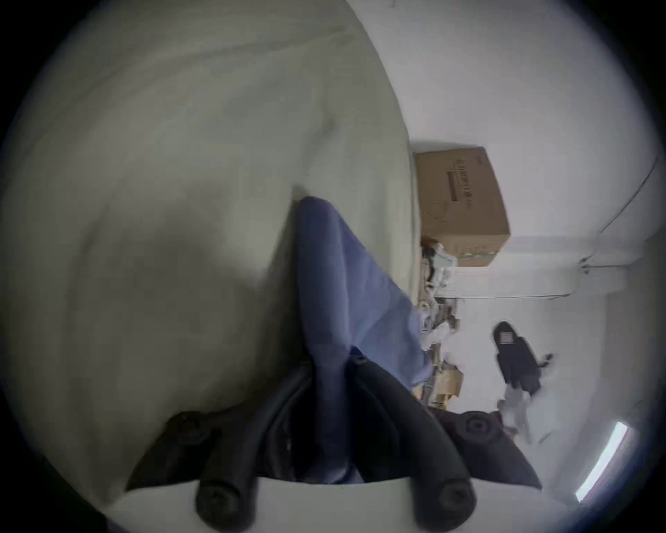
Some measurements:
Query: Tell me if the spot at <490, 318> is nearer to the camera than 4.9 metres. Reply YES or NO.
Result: YES
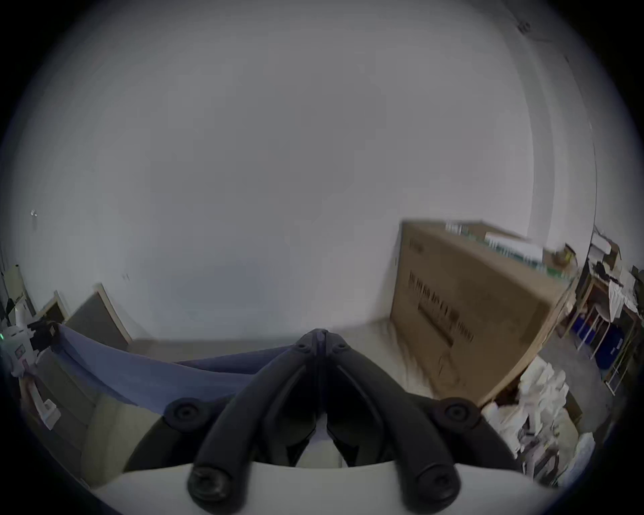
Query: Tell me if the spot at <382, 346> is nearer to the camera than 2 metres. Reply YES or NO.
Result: YES
